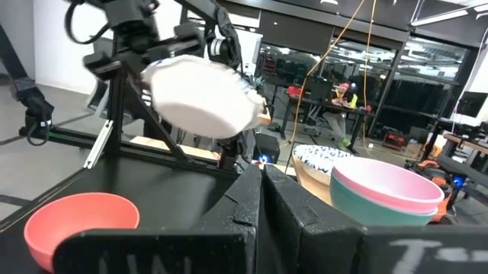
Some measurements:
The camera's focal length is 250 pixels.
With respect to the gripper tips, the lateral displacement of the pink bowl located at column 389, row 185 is 22.7 centimeters to the right.
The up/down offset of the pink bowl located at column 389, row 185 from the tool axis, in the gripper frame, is 15.9 centimeters down.
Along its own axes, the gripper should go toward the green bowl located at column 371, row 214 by 15.6 centimeters to the right and 15.1 centimeters down.
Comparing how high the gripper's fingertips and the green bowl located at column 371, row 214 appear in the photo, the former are higher.
